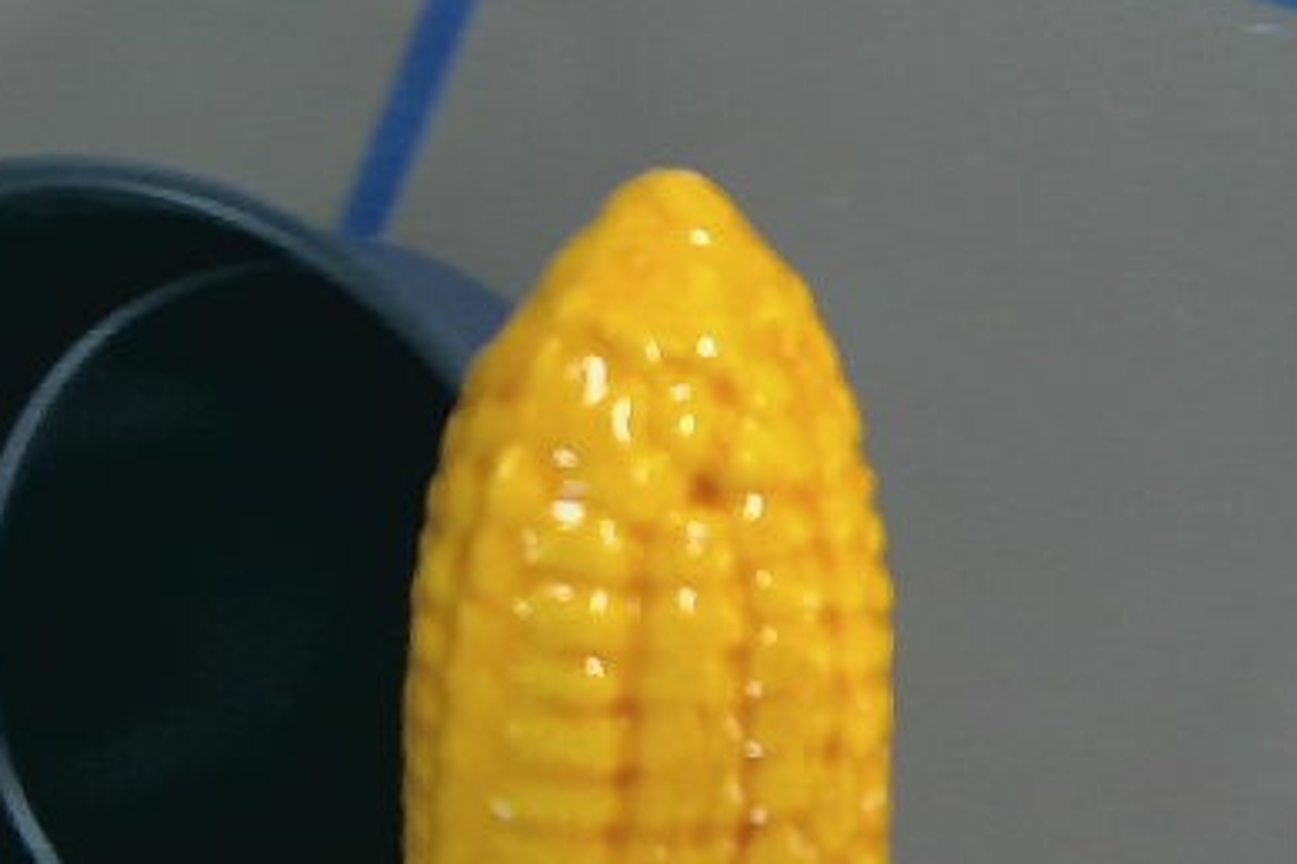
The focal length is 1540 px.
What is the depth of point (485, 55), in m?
0.294
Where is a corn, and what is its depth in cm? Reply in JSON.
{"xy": [651, 638], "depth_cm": 12.3}
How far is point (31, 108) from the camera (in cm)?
32.5
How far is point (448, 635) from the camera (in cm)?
12.9
